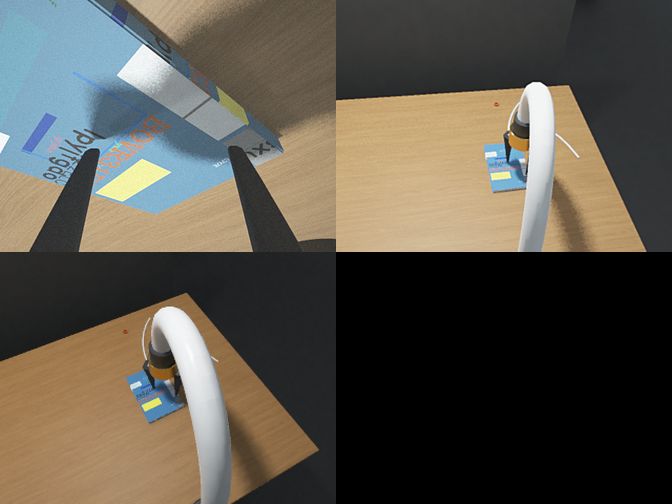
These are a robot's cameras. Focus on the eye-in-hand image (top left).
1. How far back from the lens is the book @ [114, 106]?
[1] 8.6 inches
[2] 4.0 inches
2
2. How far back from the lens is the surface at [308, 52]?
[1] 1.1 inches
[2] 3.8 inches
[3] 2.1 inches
2
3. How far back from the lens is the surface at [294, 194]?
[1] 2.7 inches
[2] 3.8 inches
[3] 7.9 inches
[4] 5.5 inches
3
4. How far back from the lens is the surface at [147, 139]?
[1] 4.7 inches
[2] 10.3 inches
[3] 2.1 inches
1
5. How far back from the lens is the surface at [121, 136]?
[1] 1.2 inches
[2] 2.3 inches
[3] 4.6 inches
3
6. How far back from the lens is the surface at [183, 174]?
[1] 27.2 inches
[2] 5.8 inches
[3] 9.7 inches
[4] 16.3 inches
2
